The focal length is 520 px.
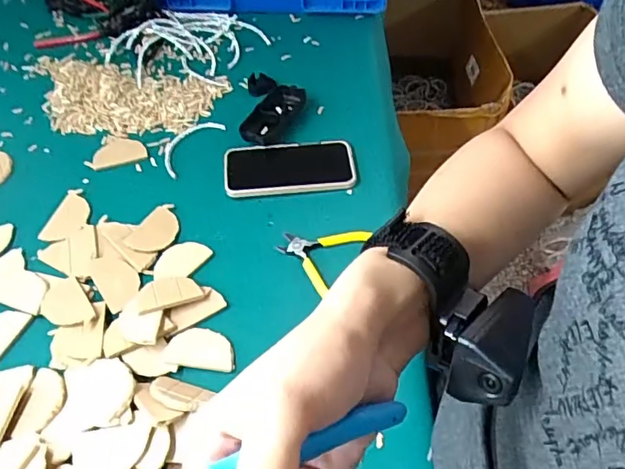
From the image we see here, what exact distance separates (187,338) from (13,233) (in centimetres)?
26.9

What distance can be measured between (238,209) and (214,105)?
188 millimetres

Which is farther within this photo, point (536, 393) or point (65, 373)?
point (65, 373)

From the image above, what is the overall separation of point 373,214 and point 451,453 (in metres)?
0.361

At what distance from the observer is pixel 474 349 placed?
0.758 ft

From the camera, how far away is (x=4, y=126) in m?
0.717

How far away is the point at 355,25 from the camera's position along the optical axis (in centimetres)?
83.8

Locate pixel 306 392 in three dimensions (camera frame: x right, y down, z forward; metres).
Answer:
(-0.002, 0.054, 0.178)

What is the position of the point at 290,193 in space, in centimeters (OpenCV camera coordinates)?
(-2.7, -5.0, 64.0)

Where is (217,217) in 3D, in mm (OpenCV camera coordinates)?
(-115, -21, 630)

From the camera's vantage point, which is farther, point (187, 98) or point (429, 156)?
point (429, 156)

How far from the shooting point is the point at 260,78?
75.4cm

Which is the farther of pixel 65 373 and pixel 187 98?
pixel 187 98

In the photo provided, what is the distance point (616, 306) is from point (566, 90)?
0.435 ft

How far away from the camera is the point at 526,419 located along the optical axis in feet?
0.798

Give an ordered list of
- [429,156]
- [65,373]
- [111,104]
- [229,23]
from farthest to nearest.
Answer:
[429,156] → [229,23] → [111,104] → [65,373]

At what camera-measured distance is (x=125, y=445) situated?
449 mm

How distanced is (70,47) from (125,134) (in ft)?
0.777

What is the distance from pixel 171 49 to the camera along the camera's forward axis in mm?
802

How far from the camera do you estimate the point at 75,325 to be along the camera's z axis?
52.7 centimetres

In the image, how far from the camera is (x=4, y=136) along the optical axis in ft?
2.317

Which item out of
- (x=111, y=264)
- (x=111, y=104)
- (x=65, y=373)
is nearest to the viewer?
(x=65, y=373)

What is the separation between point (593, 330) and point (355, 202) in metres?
0.465
